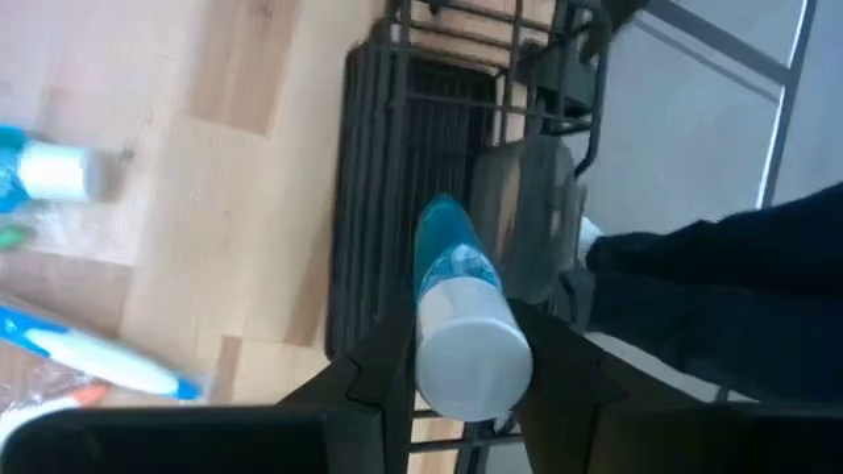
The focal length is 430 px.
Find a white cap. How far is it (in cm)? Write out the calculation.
Position in the image: (59, 170)
Edges: (57, 199), (65, 146)
Size in pixels = sqrt((65 - 57)^2 + (199 - 146)^2) = 54 px
Real size ≈ 2.1 cm
Depth = focal length * real size / size in pixels = 430 * 2.1 / 54 = 16.7 cm
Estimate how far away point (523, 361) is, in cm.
8.2
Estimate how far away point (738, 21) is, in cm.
144.6
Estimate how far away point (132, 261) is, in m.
0.193
